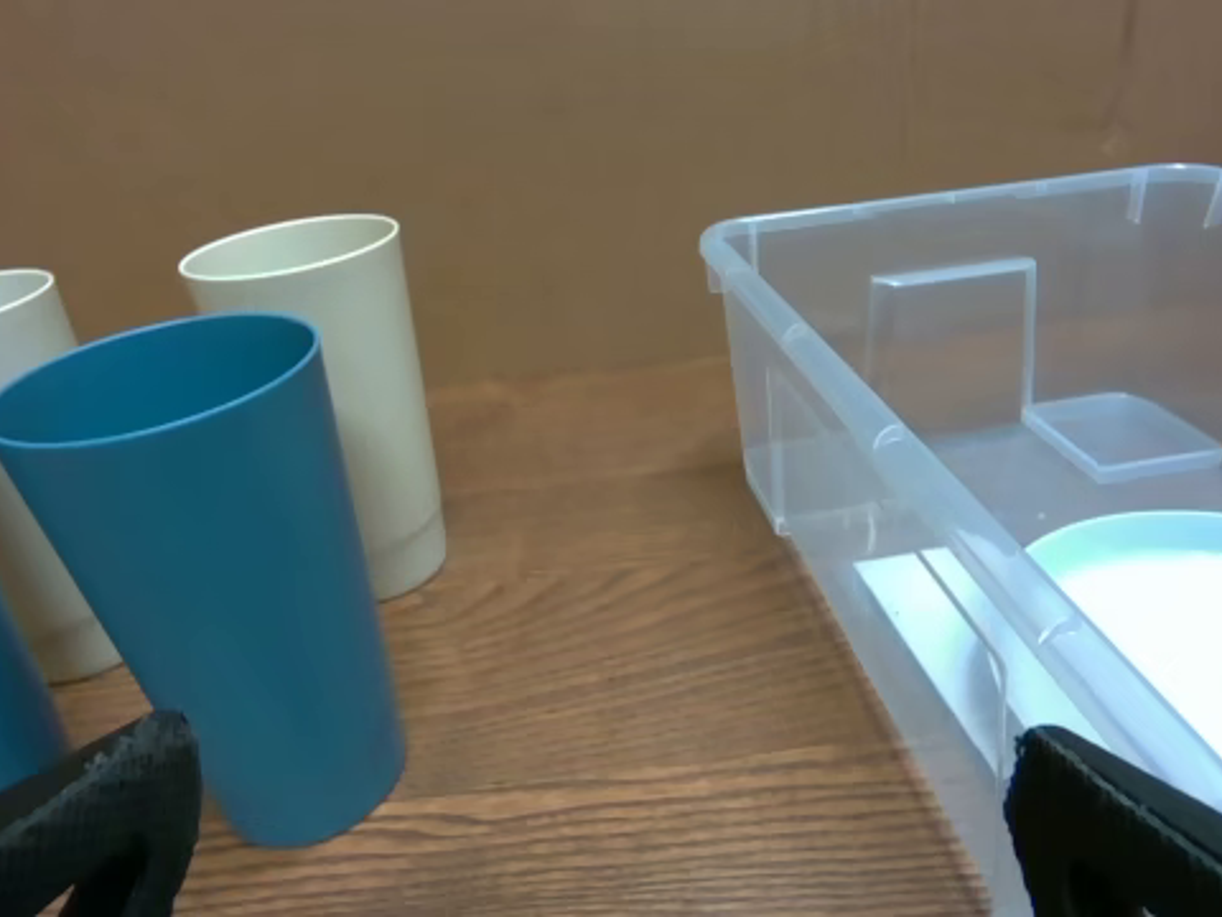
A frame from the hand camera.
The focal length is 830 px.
Sharing only one half of the picture, left or right, which half would mostly show the blue cup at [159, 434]?
Answer: Left
If this photo were cropped to just its left half, would most of the blue cup survive the crop?
Answer: Yes
